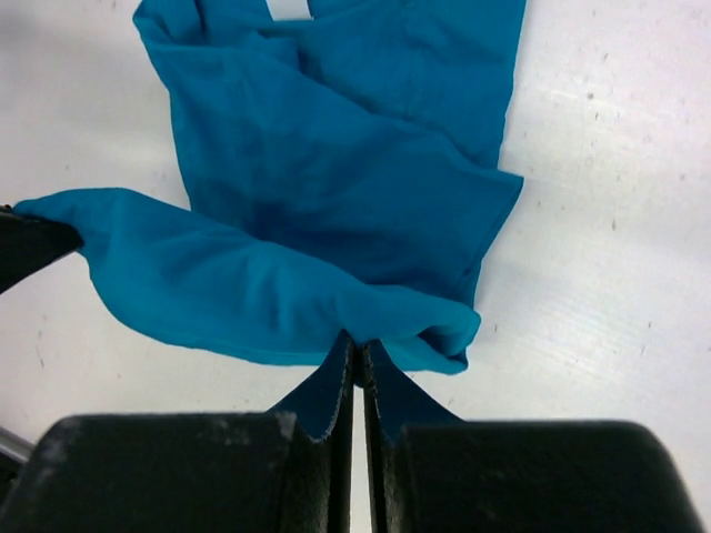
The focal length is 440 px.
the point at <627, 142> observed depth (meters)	0.236
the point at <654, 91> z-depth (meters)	0.226
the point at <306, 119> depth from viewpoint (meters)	0.275
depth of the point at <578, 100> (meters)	0.237
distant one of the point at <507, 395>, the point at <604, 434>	point at <507, 395>
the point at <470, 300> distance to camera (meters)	0.281
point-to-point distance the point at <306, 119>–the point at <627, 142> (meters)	0.186
